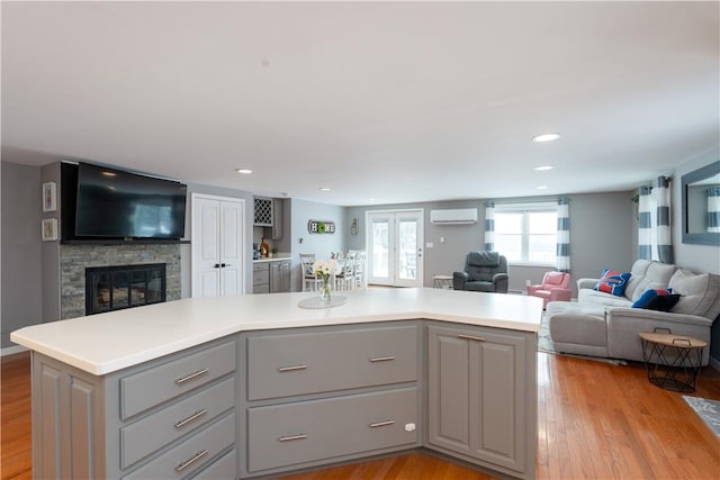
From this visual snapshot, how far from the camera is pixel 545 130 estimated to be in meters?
2.65

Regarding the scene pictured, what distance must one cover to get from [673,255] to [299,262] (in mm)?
6289

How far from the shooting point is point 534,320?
178cm

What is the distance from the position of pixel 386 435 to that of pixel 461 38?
2076 mm

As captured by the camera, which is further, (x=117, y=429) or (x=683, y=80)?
(x=683, y=80)

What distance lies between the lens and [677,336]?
121 inches

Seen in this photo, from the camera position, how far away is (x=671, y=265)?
160 inches

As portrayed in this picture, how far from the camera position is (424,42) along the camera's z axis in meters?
1.44

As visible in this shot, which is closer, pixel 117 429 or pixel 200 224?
pixel 117 429

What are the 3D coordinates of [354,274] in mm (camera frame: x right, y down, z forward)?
(-120, 826, 7996)

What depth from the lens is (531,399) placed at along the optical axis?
1734mm

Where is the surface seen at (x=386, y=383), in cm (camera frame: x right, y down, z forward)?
(15, 83, 196)

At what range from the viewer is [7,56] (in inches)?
60.8

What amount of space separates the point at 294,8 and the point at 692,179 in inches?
184

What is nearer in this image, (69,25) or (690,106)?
(69,25)

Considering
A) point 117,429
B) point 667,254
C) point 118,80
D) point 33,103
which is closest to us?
point 117,429

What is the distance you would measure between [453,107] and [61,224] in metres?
4.24

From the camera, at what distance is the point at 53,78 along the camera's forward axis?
5.78ft

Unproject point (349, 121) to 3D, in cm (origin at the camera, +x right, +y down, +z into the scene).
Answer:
(-8, -86, 246)

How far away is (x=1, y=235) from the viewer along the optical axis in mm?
3738

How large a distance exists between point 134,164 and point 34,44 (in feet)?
8.87

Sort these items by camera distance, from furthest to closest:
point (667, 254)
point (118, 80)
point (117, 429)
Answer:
1. point (667, 254)
2. point (118, 80)
3. point (117, 429)

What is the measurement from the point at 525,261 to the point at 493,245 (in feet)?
2.39
